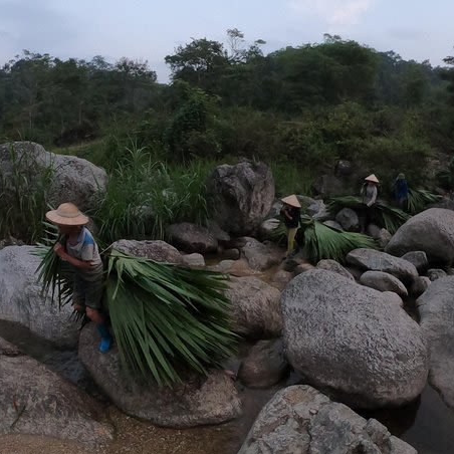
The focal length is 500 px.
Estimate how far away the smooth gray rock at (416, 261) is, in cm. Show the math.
Edge pixels: (400, 257), (427, 257)
Actual size ≈ 38.0 cm
Apparent size = 427 - 400 = 27 px
Distance from the camera = focal length · actual size / apparent size = 500 · 38.0 / 27 = 703.7 cm
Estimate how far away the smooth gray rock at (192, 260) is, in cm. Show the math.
Edge pixels: (183, 260), (204, 259)
Actual size ≈ 32.4 cm
Apparent size = √((204 - 183)² + (260 - 259)²) = 21 px
Distance from the camera = focal length · actual size / apparent size = 500 · 32.4 / 21 = 771.4 cm
